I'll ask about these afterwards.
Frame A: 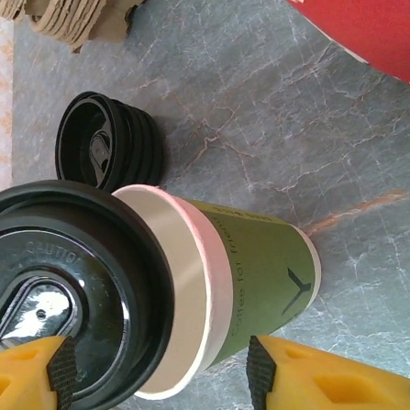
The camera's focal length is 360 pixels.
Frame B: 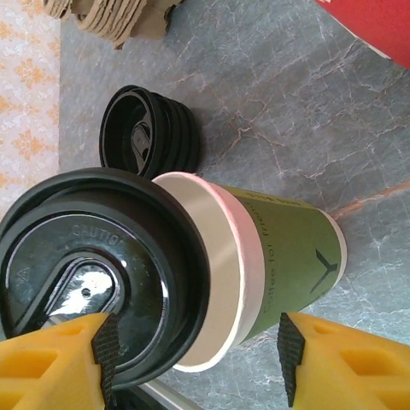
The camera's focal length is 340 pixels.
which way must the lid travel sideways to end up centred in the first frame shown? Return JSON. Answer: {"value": "right"}
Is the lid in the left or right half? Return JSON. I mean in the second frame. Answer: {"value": "left"}
